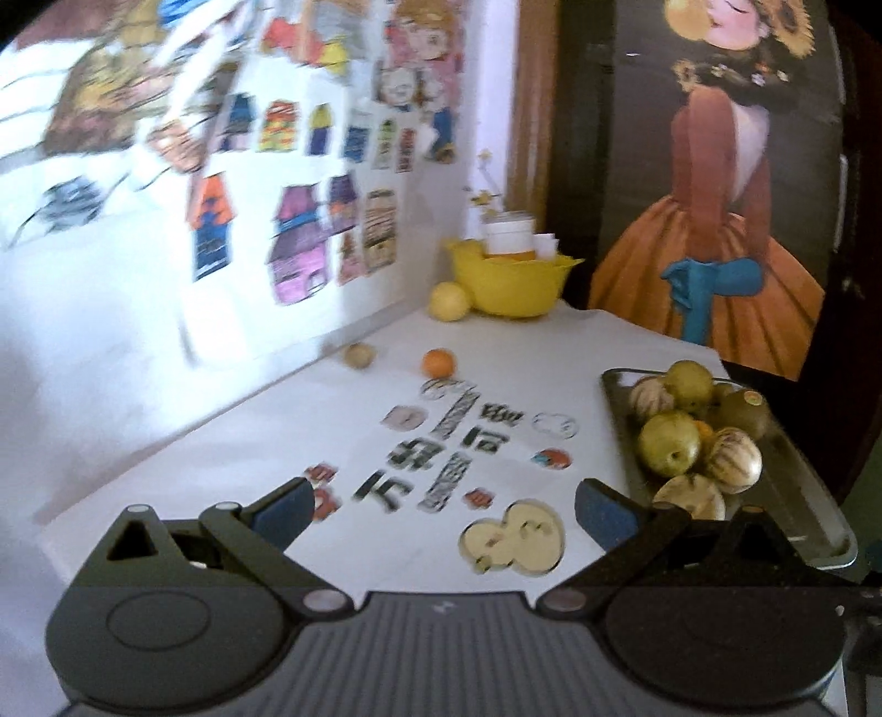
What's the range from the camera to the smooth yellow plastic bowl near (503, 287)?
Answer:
57 centimetres
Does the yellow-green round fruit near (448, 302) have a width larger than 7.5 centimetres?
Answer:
nope
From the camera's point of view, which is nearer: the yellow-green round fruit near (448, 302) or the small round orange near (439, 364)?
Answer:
the small round orange
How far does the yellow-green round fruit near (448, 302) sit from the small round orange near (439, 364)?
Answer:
18 centimetres
